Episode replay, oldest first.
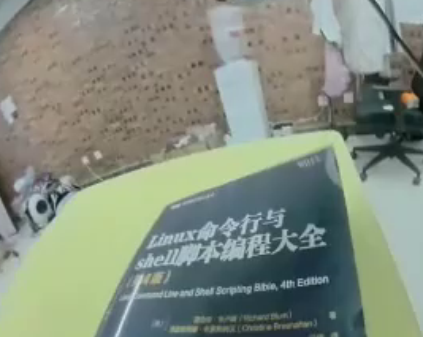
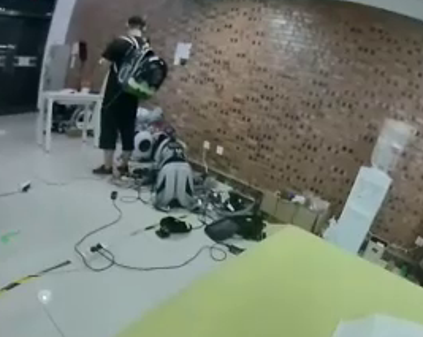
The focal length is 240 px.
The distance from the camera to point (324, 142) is 2.50 m.
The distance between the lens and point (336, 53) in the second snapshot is 2.42 m.
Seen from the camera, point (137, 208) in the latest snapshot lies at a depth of 2.23 m.
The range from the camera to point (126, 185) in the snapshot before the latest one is 0.51 m.
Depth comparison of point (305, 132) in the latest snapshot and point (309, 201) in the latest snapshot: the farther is point (305, 132) in the latest snapshot.
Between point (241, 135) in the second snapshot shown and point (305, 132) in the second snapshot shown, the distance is 0.85 m.
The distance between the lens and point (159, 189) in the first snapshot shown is 0.43 m.
